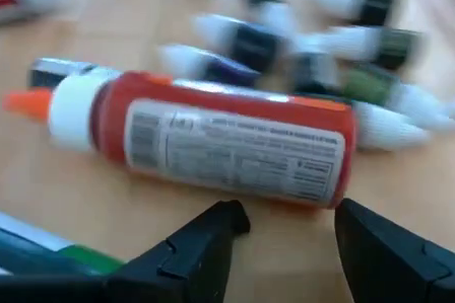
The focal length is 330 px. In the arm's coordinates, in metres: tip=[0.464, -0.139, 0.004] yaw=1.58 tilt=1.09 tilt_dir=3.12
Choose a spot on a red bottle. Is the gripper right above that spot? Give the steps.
Red bottle: pixel (223, 139)
Going straight down, the gripper lands at: (286, 215)
Gap right in the image: about -0.021 m
Gap up in the image: about 0.009 m
Image right, in the arm's axes = (cos(yaw), sin(yaw)) = (cos(1.58), sin(1.58)) = (-0.009, 1.000)
Image up, in the arm's axes = (-sin(yaw), cos(yaw)) = (-1.000, -0.009)
Move = gap right * image right + gap up * image up = -0.021 * (-0.009, 1.000) + 0.009 * (-1.000, -0.009) = (-0.009, -0.021) m
New position = tip + move = (0.464, -0.139) + (-0.009, -0.021) = (0.455, -0.160) m
Length of the move = sqrt((-0.009)^2 + (-0.021)^2) = 0.023 m
Lined up (within 0.02 m)? 0.023 >= 0.02, so no
